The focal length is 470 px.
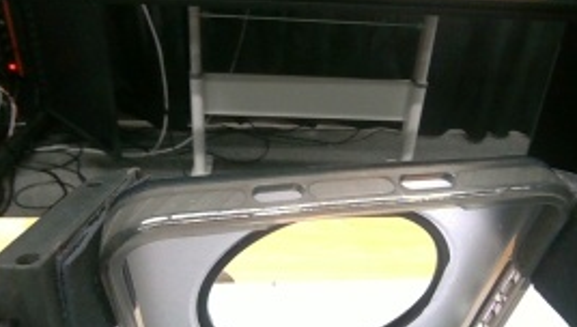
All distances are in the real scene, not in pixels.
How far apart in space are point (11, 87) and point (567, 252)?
6.701 ft

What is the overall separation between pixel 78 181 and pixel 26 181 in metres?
0.176

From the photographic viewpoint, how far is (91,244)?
0.076 m

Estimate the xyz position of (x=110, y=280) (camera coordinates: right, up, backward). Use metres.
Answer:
(-0.028, -0.018, -0.073)

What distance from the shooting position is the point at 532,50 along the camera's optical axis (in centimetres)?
199.7

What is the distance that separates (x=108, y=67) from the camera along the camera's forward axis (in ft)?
4.860

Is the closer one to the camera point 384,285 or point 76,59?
point 384,285

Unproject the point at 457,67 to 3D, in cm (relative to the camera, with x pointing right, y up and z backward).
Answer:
(72.8, 41.1, -201.7)

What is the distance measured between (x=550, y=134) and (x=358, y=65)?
0.741 meters

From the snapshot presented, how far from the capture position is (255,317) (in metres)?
0.275

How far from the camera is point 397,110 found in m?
1.699

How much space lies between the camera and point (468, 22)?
1933 mm

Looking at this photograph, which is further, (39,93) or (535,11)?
(39,93)

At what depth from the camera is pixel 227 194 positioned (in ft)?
0.236

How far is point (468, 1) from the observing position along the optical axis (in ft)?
3.149

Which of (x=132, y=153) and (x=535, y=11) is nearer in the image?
(x=535, y=11)

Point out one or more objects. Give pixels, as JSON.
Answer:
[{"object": "clear phone case", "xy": [326, 287]}]

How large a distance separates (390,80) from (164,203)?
1.698m
